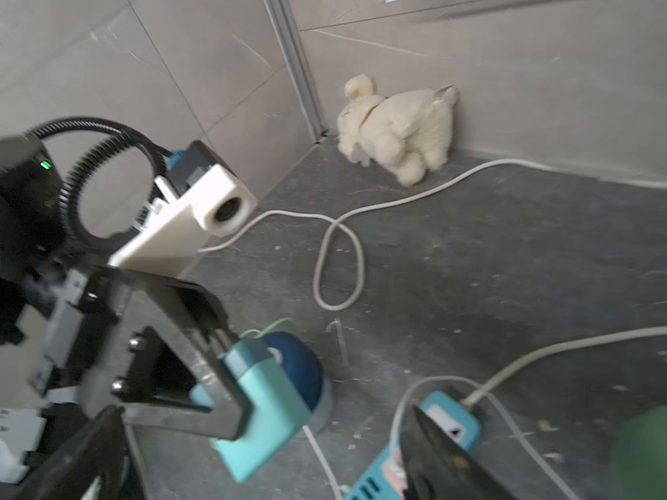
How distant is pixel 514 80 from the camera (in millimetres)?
530

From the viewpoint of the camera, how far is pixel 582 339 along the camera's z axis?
0.408 m

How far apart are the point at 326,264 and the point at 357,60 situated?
405 millimetres

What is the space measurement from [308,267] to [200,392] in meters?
0.441

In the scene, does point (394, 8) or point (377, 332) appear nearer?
point (377, 332)

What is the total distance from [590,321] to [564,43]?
0.316 meters

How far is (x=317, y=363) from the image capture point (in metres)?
0.387

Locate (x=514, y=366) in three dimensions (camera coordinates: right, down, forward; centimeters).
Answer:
(18.9, 11.7, 40.8)

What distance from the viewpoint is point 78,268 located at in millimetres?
145

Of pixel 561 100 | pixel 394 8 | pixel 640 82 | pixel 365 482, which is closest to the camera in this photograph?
pixel 365 482

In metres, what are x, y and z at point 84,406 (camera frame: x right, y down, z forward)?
(-0.123, 0.073, 0.142)

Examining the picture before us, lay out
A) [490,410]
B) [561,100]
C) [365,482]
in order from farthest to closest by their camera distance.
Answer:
[561,100] → [490,410] → [365,482]

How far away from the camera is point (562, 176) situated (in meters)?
0.548

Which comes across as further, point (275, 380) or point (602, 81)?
point (602, 81)

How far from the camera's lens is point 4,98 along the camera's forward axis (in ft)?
1.356

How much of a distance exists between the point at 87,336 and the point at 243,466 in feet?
0.314

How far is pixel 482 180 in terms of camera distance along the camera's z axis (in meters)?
0.587

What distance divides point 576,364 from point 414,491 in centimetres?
37.2

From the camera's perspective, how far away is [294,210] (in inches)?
27.26

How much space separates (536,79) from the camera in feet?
1.681

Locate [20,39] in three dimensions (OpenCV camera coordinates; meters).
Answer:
(-0.490, -0.310, 0.407)

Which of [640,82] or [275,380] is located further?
[640,82]

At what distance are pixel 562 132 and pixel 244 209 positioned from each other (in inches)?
21.11
